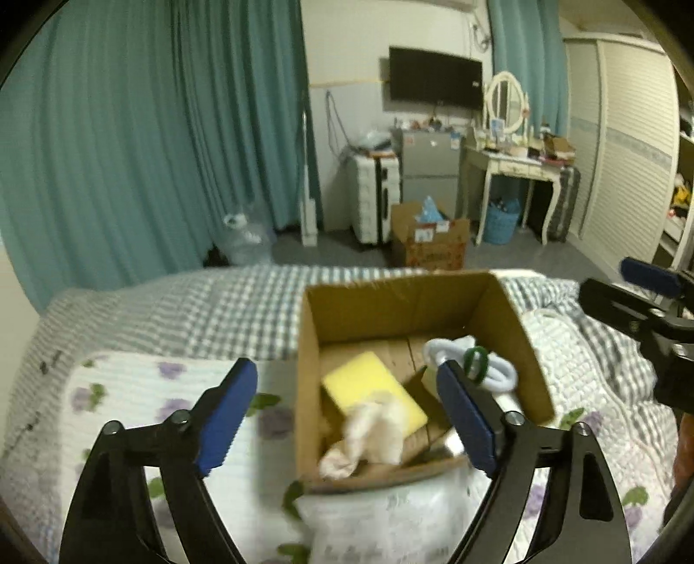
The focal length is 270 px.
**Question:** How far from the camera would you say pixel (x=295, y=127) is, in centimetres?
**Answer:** 166.4 cm

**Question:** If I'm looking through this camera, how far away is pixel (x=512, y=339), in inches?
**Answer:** 9.4 in

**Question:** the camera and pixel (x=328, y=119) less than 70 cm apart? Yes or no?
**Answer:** No

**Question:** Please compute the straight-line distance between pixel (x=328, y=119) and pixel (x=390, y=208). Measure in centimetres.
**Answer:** 79.3 cm

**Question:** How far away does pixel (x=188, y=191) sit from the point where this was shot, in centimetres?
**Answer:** 154.9 cm

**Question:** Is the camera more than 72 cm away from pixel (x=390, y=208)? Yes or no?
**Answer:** Yes

